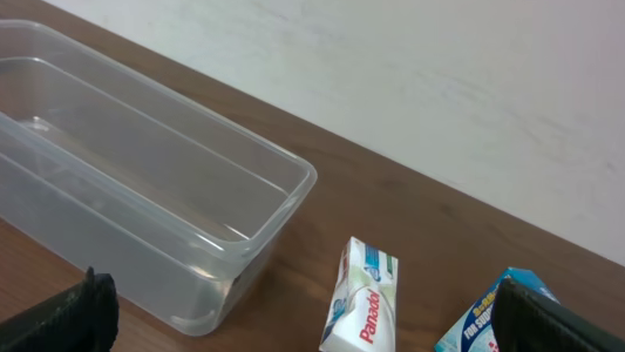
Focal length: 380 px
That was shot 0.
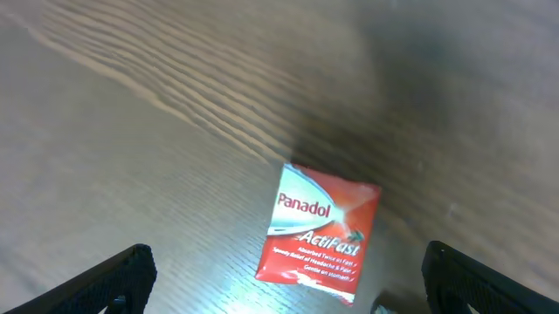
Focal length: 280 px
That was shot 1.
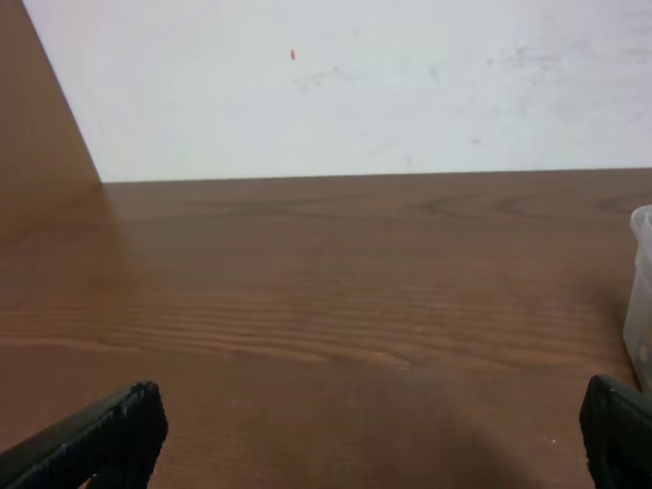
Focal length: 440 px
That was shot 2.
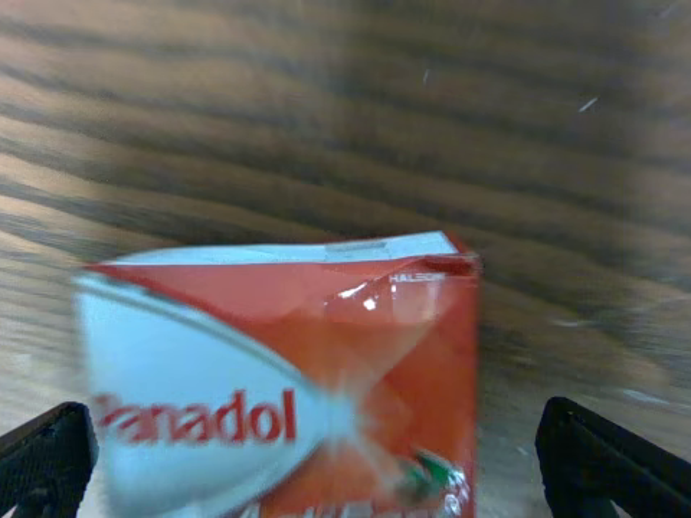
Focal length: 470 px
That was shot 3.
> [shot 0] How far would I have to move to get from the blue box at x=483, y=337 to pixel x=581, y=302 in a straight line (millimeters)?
270 mm
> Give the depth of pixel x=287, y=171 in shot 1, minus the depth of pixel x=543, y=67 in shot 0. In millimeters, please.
-314 mm
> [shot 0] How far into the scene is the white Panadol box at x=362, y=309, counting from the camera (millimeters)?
290 mm
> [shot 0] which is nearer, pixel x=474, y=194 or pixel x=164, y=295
pixel x=164, y=295
